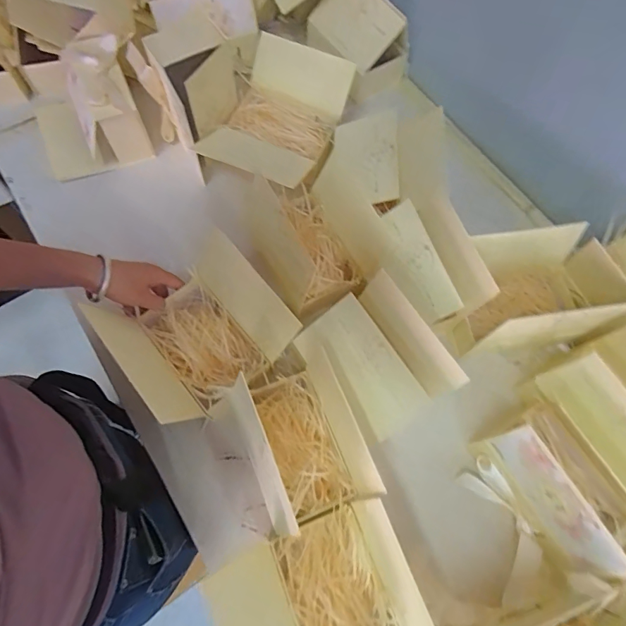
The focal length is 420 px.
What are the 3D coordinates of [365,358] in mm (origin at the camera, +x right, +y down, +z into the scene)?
(62, 54, 499)

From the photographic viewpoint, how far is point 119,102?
598mm

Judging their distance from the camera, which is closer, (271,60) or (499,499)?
(499,499)

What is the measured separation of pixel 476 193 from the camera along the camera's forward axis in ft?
2.31

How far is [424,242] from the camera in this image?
537 millimetres

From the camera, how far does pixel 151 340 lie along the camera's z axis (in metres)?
0.53

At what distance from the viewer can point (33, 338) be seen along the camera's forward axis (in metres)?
0.95

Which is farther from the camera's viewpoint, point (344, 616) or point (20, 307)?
point (20, 307)

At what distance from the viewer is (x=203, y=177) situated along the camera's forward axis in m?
0.69

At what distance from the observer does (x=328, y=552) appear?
0.49 meters

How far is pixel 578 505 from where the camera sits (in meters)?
0.43

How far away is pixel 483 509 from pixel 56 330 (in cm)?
93.7

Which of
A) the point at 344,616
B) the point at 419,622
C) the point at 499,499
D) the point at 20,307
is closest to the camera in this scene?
the point at 419,622

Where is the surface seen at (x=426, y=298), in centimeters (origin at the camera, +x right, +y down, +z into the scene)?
(14.0, -1.8, 52.5)

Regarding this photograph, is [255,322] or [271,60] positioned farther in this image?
[271,60]

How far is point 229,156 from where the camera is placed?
1.943 ft

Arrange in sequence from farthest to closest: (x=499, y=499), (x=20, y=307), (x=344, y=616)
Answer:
(x=20, y=307) → (x=499, y=499) → (x=344, y=616)

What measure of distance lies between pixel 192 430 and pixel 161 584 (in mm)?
167

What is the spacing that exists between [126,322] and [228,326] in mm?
123

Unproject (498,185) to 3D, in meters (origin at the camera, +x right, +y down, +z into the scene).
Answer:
(0.310, -0.214, 0.706)

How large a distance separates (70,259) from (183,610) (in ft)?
3.30

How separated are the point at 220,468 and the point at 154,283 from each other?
0.24 metres

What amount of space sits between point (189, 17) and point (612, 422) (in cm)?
81.1
